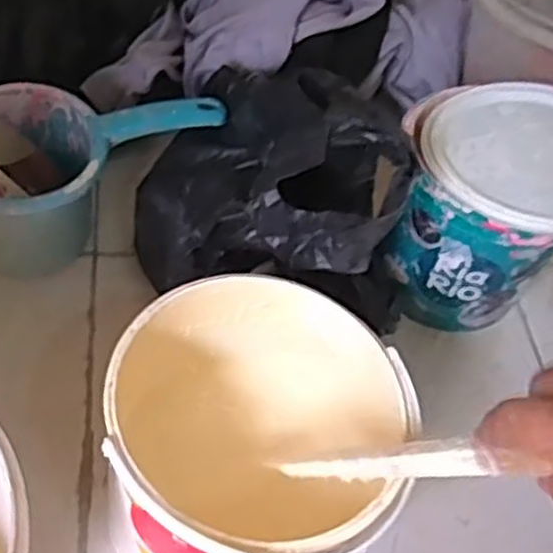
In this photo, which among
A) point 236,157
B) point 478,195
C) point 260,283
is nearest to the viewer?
point 260,283

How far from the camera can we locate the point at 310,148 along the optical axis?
0.556 meters

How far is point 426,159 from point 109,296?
0.295 m

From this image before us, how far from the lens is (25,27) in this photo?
692mm

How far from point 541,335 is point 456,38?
1.092ft

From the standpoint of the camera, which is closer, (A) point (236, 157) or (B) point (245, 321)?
(B) point (245, 321)

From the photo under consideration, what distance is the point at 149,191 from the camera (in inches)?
27.41

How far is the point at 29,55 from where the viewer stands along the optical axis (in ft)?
2.302

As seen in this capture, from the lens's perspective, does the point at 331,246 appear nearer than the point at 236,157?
Yes

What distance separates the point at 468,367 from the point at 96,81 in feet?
1.401

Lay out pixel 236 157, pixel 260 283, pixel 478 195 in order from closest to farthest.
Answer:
1. pixel 260 283
2. pixel 478 195
3. pixel 236 157

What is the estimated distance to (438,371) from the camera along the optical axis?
725 mm

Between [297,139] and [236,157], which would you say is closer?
[297,139]

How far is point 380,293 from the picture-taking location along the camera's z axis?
0.638 m

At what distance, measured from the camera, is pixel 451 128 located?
2.121ft

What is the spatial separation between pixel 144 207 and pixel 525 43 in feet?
1.292

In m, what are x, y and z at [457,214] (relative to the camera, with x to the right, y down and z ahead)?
(0.134, -0.047, 0.621)

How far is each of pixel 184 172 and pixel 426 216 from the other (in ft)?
0.677

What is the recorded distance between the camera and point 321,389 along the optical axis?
55.3 cm

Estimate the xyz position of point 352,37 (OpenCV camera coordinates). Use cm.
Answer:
(7.3, -23.3, 78.3)

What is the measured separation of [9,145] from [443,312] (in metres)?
0.406

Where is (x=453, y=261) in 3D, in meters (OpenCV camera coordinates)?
(0.140, -0.013, 0.661)

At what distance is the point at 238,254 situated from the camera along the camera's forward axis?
2.106ft
